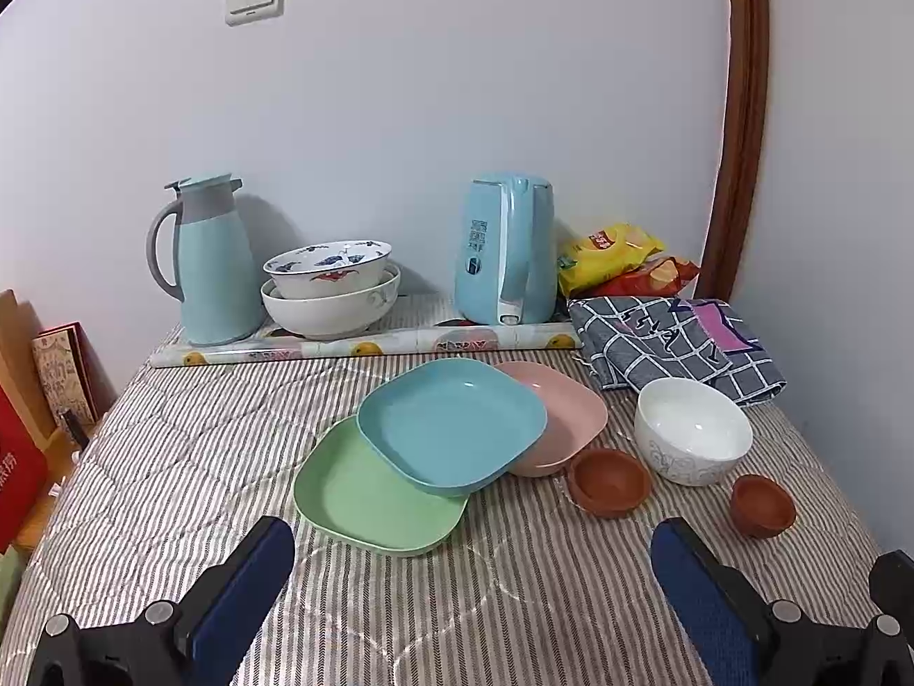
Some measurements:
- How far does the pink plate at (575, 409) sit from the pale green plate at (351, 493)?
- 24.0 centimeters
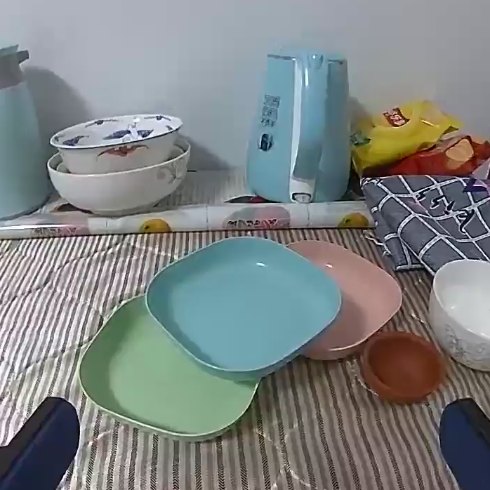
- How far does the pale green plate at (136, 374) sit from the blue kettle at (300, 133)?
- 30.5 centimeters
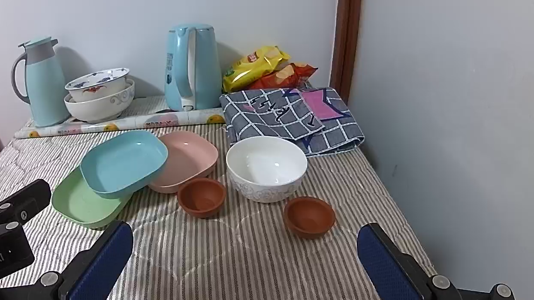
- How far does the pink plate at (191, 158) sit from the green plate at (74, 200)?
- 23.3 centimeters
